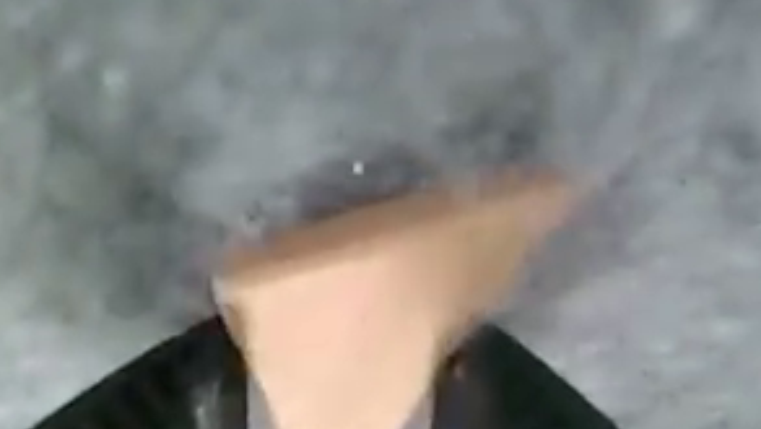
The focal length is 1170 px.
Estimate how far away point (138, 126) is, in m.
0.112
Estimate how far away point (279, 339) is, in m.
0.114
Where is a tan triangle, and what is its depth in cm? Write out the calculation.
Pixel: (377, 284)
Edges: (279, 236), (444, 359)
Apparent size = √((444 − 279)² + (359 − 236)²) = 206 px
True size ≈ 2.0 cm
Distance = focal length × true size / apparent size = 1170 × 2.0 / 206 = 11.4 cm
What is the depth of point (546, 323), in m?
0.122
